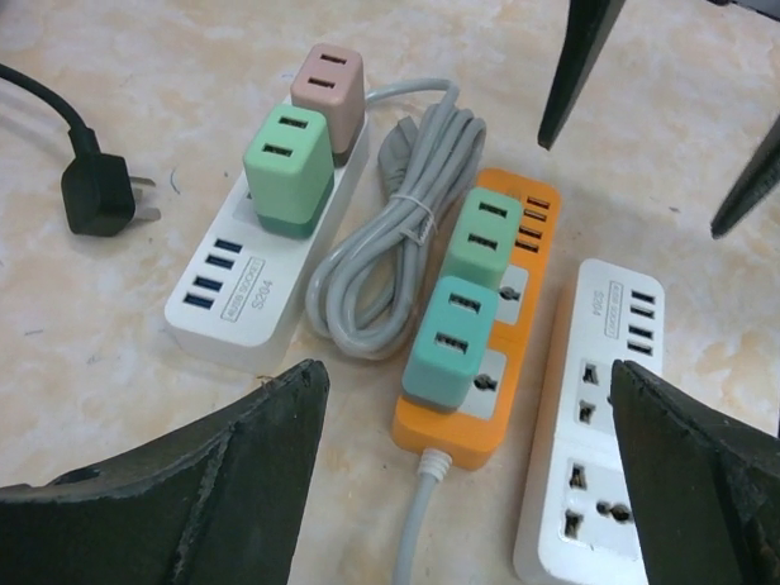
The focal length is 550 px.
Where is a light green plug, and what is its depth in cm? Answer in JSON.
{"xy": [490, 215], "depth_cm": 23.3}
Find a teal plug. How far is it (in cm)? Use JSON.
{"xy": [460, 315], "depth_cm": 20.7}
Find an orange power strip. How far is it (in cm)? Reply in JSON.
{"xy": [460, 433], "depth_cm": 23.2}
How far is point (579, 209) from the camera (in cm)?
34.6
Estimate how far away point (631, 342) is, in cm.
26.9
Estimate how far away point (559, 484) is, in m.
0.23
